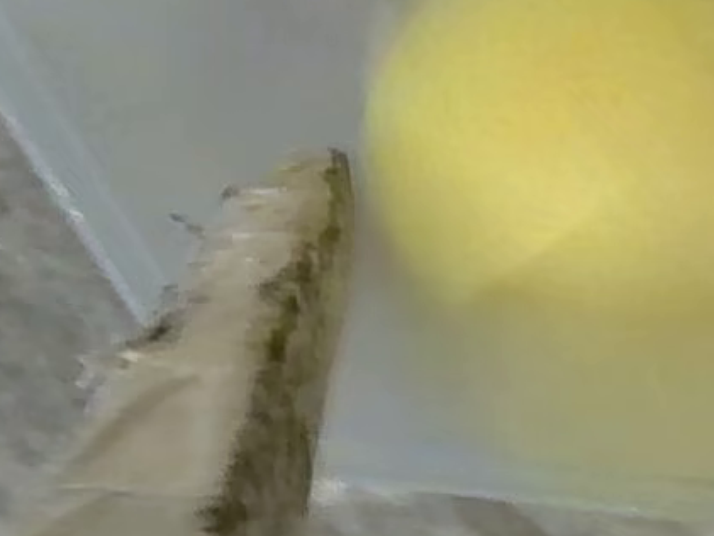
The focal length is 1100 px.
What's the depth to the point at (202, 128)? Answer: 24.7 cm
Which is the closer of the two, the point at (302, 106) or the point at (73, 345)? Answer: The point at (302, 106)
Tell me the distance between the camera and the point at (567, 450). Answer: 27.9 cm
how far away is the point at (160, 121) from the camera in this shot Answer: 25.2 cm
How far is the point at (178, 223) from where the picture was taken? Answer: 26.9 cm
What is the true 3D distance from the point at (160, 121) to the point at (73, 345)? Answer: 10.5 cm
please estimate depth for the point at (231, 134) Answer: 24.5 cm
